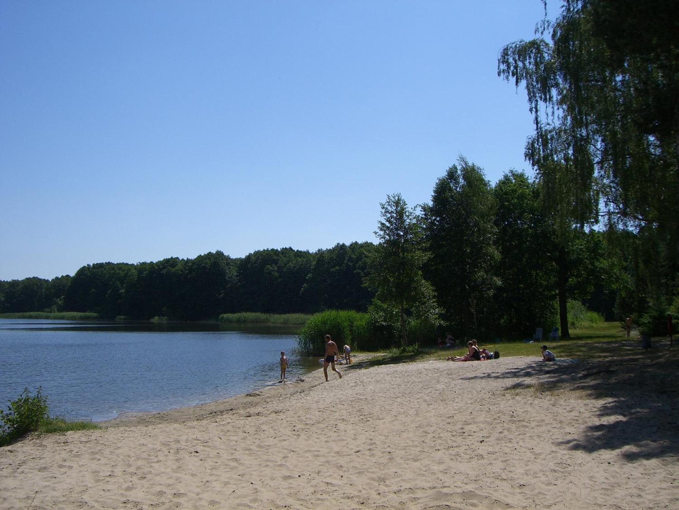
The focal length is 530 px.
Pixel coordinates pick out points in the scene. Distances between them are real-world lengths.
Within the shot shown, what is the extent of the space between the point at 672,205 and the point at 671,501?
1232cm

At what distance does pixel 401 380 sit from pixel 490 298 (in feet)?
56.4

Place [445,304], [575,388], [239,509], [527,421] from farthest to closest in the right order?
[445,304] > [575,388] > [527,421] > [239,509]

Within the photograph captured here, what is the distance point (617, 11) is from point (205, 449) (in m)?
13.1

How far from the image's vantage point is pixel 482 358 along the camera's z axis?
20.3 meters

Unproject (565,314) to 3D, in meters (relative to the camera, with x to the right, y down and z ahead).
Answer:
(13.06, 3.44, 30.81)

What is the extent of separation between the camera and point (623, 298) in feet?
114

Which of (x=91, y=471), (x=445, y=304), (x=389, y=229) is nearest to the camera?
(x=91, y=471)

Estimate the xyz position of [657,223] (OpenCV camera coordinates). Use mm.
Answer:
(10292, -1029, 17297)

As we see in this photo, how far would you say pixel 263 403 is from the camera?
16547 mm

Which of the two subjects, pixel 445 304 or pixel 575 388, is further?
pixel 445 304

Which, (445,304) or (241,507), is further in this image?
(445,304)

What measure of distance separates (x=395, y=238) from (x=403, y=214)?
1267 mm

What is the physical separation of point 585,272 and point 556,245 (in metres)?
2.58

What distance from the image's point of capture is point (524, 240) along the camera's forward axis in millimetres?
32469

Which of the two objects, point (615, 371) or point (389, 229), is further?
point (389, 229)

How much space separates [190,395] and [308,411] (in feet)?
30.2

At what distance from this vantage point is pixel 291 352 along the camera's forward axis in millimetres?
37469

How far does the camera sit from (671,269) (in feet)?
70.3

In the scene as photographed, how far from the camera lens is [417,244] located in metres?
26.3

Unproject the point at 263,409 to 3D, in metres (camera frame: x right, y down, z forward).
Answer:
(-2.03, 4.13, 14.31)

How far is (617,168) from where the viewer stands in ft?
55.8

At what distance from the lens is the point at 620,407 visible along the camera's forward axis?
412 inches
